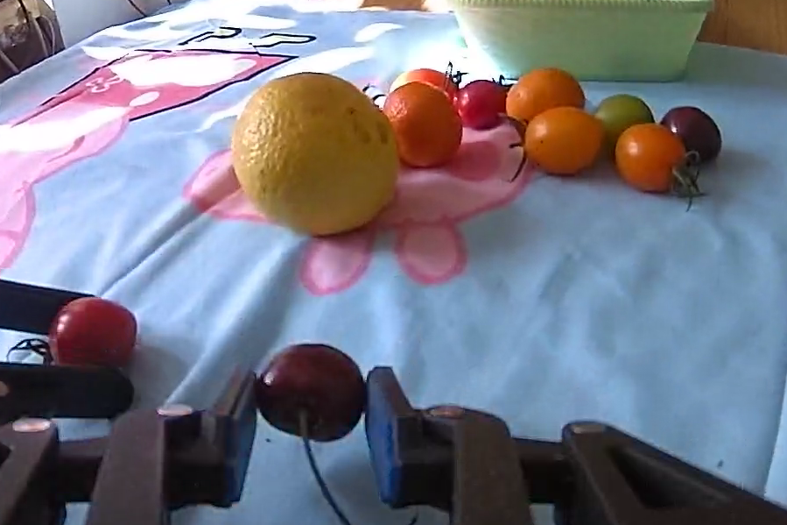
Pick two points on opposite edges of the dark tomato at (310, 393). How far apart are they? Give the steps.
Physical size ≈ 2.1 cm
Opposite edges: (310, 344), (310, 439)
Apparent size = 439 − 344 = 95 px
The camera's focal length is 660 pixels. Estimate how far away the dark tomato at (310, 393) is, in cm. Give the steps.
Distance from the camera = focal length × physical size / apparent size = 660 × 2.1 / 95 = 14.6 cm
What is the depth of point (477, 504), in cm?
6.8
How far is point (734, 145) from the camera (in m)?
0.267
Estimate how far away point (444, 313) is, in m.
0.207
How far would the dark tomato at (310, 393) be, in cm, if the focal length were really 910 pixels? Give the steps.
Distance from the camera = focal length × physical size / apparent size = 910 × 2.1 / 95 = 20.1 cm
